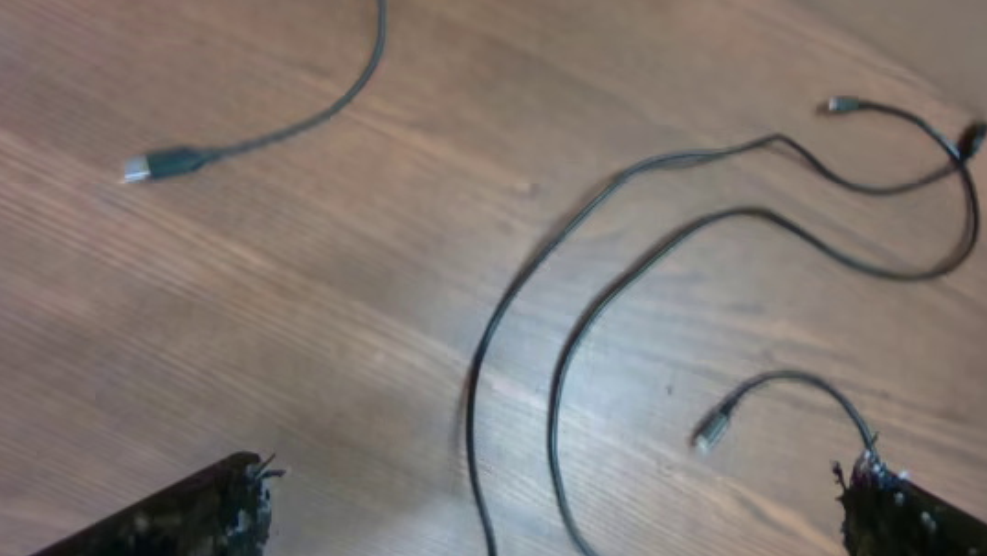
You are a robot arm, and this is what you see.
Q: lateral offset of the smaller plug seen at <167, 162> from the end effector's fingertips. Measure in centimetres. Left by 23.1 centimetres.
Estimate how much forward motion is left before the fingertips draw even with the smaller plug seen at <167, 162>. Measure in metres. Approximately 0.266 metres.
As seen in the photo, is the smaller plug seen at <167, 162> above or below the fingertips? Above.
